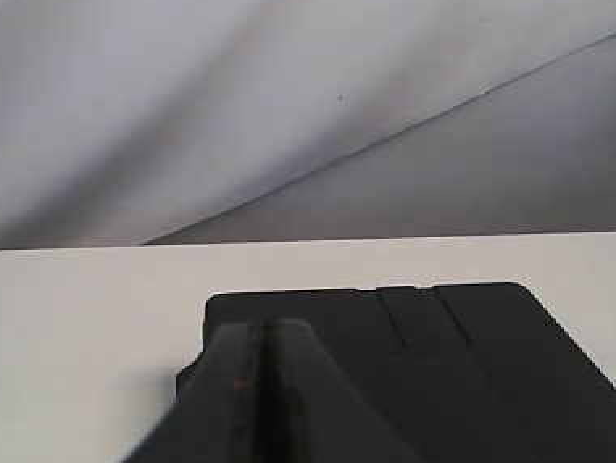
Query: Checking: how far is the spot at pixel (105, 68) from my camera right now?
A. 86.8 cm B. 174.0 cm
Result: A. 86.8 cm
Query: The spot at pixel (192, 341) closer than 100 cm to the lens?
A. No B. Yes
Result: B. Yes
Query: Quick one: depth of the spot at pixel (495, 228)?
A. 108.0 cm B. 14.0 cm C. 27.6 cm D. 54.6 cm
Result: A. 108.0 cm
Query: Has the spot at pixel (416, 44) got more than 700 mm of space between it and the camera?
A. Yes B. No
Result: A. Yes
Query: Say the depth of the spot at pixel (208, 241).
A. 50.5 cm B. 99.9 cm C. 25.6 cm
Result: B. 99.9 cm
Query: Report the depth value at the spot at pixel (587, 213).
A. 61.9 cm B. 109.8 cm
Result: B. 109.8 cm
